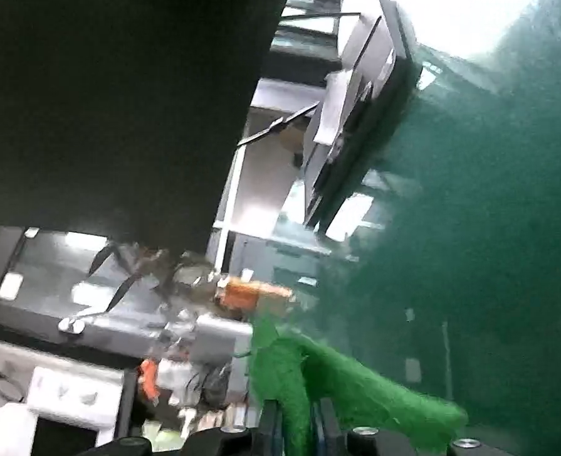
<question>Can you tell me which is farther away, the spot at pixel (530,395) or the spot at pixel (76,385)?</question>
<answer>The spot at pixel (76,385)</answer>
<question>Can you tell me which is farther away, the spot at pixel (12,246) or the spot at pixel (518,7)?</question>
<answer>The spot at pixel (12,246)</answer>
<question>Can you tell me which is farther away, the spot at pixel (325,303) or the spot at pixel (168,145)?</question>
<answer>The spot at pixel (168,145)</answer>
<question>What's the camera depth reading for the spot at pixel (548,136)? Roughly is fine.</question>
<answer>16 centimetres</answer>
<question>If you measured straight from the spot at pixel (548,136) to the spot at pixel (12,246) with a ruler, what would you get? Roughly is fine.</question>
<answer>149 centimetres</answer>
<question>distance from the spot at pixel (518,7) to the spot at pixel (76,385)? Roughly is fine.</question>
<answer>113 centimetres</answer>
